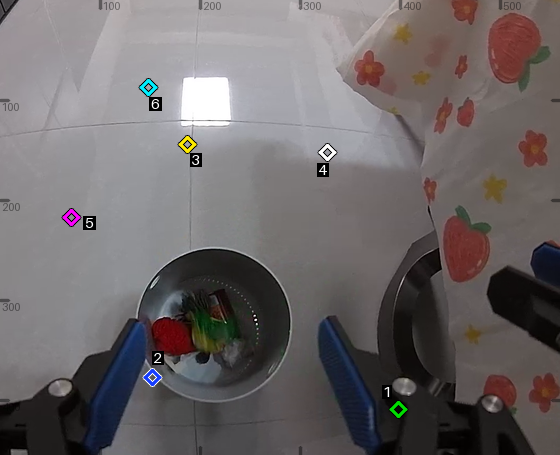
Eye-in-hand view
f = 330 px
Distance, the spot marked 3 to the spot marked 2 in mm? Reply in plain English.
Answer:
~592 millimeters
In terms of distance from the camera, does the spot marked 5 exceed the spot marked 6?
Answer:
no
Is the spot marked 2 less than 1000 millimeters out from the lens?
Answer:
yes
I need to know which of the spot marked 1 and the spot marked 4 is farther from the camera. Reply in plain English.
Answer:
The spot marked 4 is further away.
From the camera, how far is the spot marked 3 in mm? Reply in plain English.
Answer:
825 millimeters from the camera.
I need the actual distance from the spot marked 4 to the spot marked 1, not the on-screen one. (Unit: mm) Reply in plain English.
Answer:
Approximately 896 millimeters.
